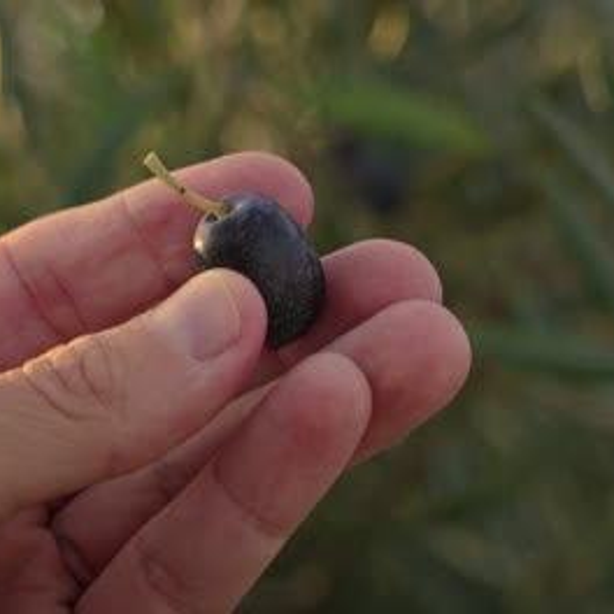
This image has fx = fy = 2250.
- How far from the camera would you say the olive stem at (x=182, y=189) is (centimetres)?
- ~28.9 centimetres.
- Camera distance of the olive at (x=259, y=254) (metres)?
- ~0.290 metres.
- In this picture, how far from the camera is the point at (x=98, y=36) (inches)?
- ~15.6 inches.
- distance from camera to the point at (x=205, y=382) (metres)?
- ~0.267 metres.
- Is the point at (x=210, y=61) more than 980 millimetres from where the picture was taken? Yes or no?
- No.
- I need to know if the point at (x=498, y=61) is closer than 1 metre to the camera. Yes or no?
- Yes.
